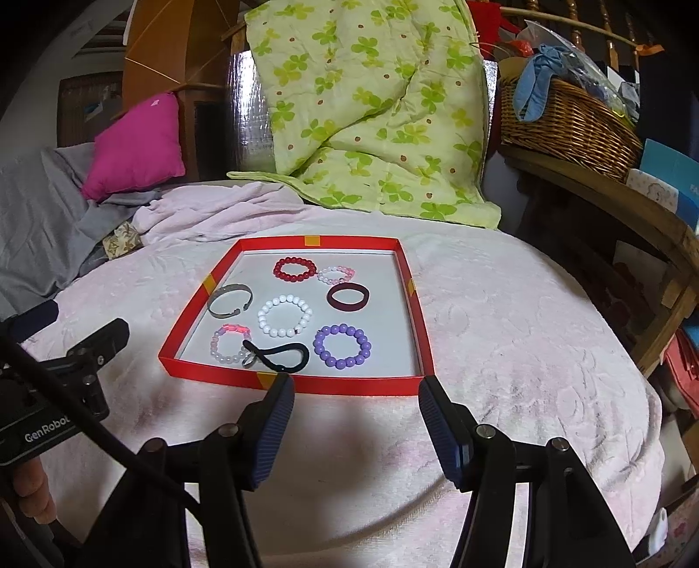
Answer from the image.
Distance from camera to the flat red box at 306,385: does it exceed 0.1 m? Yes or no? Yes
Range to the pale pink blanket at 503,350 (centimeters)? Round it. 29 cm, roughly.
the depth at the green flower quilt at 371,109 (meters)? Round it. I'd estimate 0.70 m.
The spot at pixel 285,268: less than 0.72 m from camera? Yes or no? Yes
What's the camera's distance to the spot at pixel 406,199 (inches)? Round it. About 28 in.
